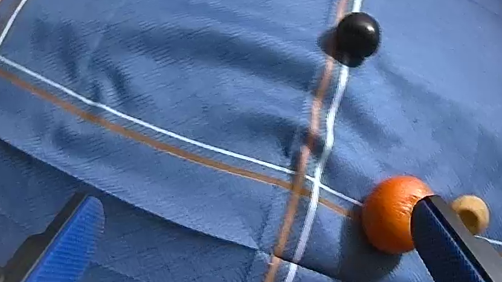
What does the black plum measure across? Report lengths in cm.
around 2.7 cm
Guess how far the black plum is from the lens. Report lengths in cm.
around 20.6 cm
